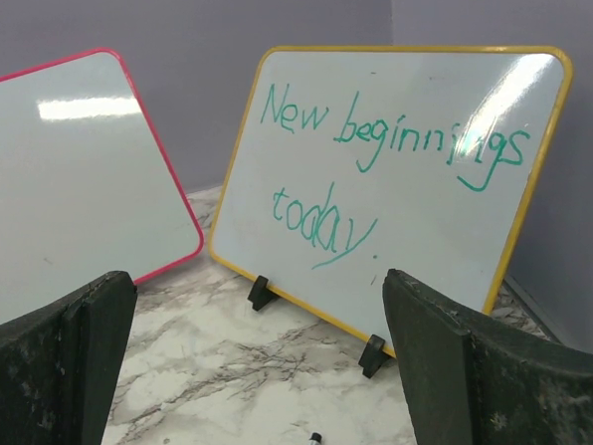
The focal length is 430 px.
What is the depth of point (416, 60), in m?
0.407
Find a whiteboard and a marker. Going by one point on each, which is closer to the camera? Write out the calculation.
Whiteboard: at (394, 137), depth ≈ 41.2 cm
Marker: at (314, 441), depth ≈ 36.5 cm
Depths: 36.5 < 41.2
Closer: marker
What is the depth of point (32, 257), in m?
0.510
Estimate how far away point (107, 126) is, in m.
0.549
